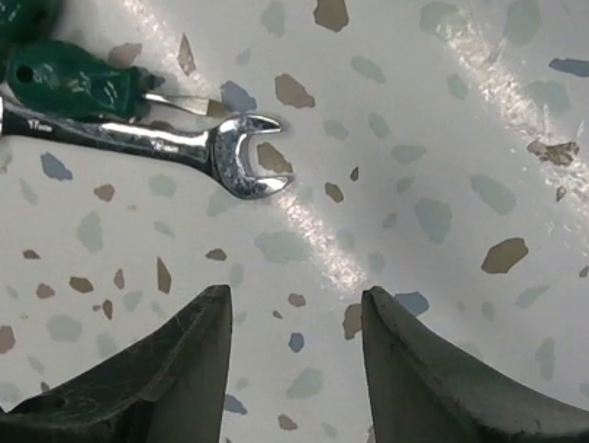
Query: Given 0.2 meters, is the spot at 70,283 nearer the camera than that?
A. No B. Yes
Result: A
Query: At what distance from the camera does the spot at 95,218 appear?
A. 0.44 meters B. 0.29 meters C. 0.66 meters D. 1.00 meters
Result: B
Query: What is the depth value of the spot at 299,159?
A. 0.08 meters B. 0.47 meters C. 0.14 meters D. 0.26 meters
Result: D
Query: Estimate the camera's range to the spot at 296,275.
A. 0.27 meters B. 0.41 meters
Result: A
